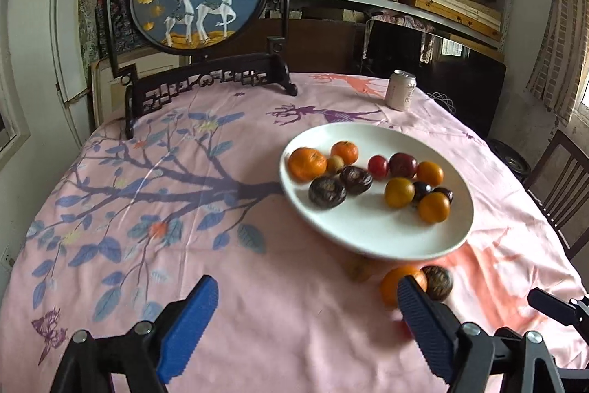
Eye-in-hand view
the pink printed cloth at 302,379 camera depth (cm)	16.2
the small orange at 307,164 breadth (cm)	4.5
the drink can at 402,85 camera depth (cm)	48.9
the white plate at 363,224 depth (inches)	10.7
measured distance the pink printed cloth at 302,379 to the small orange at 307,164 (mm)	222
